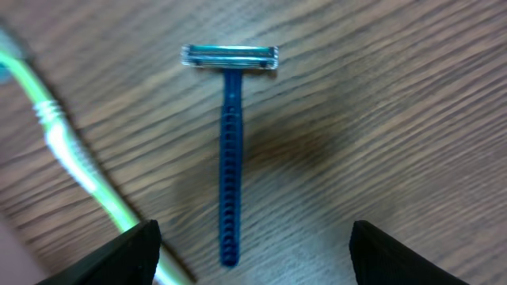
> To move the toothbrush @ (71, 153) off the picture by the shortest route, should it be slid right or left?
left
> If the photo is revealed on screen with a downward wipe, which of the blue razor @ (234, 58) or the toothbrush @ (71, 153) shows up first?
the blue razor
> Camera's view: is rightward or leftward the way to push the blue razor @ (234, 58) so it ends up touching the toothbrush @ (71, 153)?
leftward
